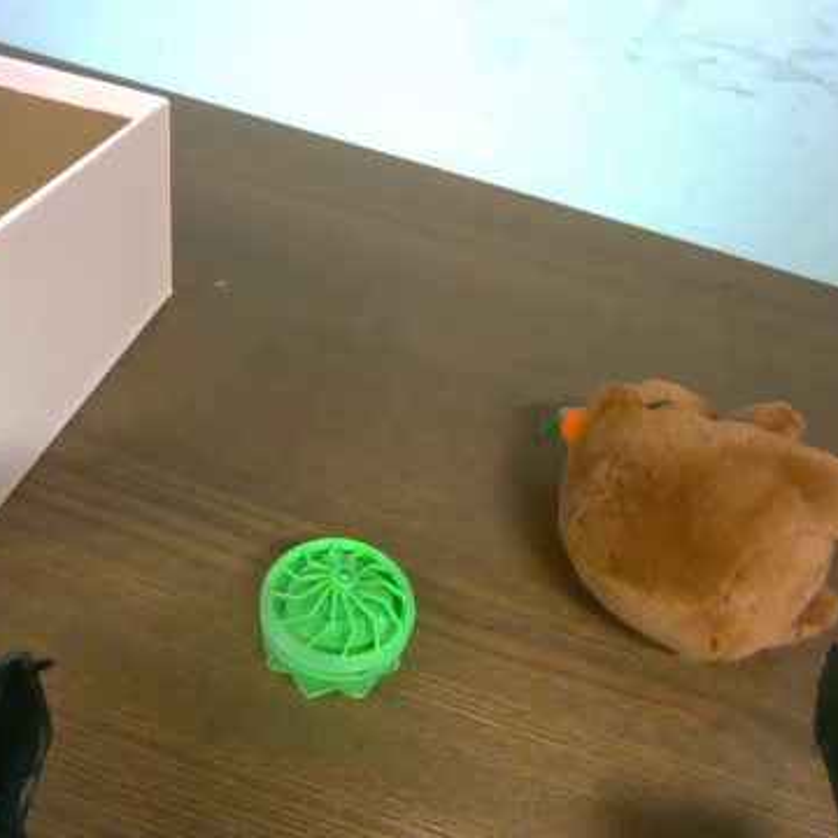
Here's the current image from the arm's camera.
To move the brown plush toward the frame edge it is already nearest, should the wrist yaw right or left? left
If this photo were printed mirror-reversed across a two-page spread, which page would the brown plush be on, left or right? left
